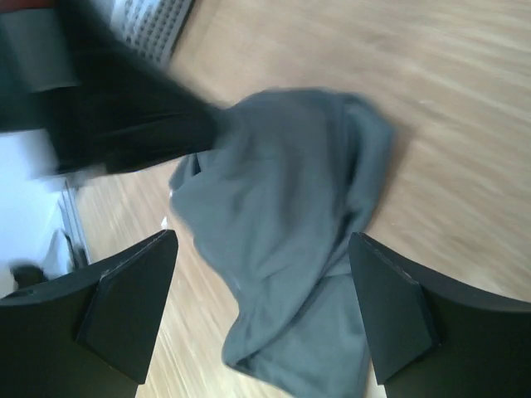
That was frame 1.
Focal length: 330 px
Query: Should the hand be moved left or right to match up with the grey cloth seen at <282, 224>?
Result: Right, no doubt.
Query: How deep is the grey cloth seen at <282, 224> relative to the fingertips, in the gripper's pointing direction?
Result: Approximately 7.7cm.
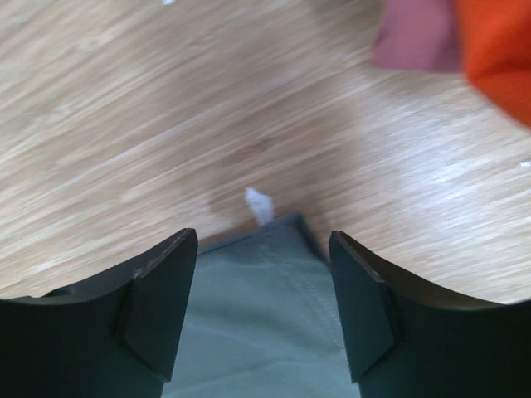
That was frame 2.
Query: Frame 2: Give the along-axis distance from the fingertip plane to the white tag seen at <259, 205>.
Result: Looks like 1.8cm.
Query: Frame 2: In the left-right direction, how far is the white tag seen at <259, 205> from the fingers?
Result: Something like 0.1cm to the left.
